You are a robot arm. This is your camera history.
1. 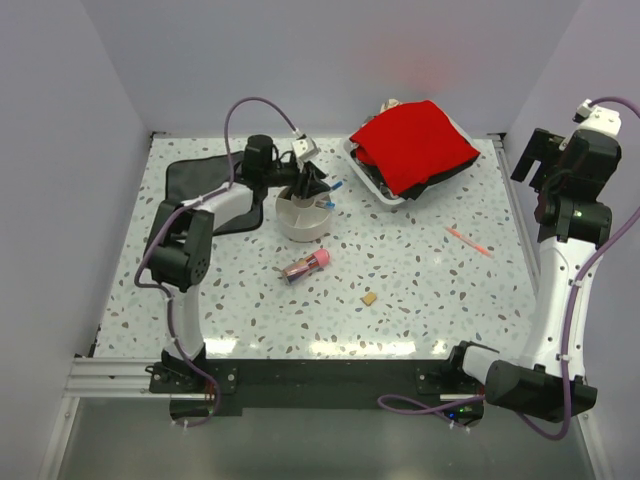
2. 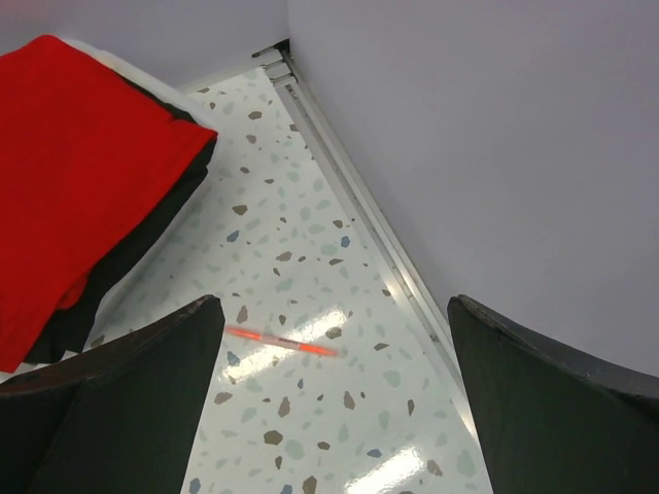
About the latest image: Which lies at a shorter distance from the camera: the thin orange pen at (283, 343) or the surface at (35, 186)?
surface at (35, 186)
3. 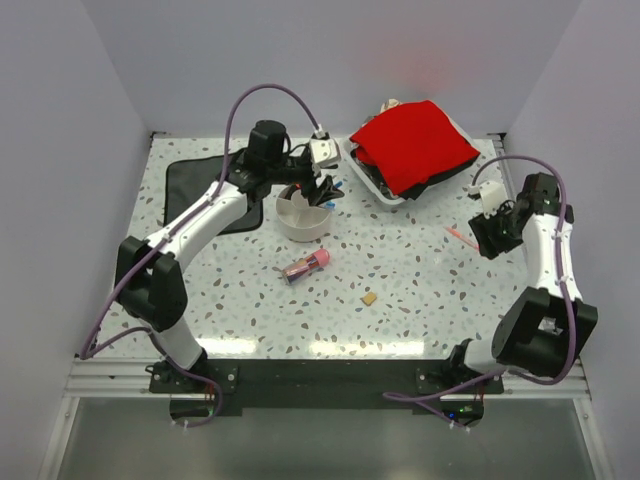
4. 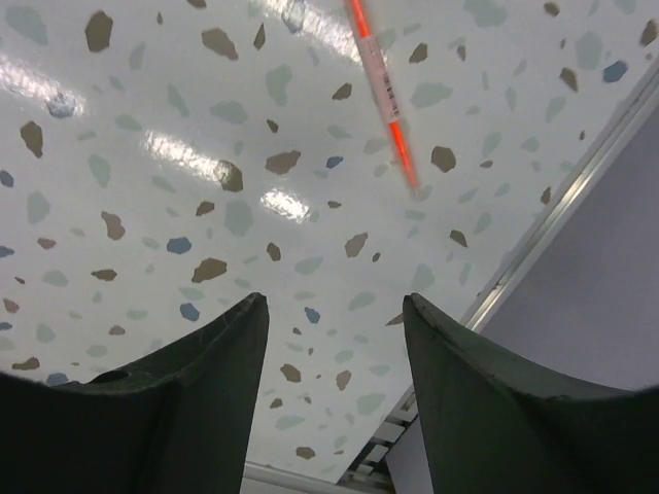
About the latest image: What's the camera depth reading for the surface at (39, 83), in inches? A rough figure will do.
8
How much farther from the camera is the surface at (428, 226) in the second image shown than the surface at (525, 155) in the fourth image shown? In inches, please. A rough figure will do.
8
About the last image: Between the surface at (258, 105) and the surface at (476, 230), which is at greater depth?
surface at (476, 230)
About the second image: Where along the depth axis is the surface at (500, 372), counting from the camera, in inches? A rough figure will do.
4
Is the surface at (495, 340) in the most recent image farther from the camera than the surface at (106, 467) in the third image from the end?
yes
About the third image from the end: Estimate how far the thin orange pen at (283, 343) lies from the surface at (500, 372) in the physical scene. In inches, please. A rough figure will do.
16
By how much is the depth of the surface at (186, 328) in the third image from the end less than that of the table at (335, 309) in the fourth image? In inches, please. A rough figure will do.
7
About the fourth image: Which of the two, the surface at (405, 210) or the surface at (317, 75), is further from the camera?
surface at (405, 210)
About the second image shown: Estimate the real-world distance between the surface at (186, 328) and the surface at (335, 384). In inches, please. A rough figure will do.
15
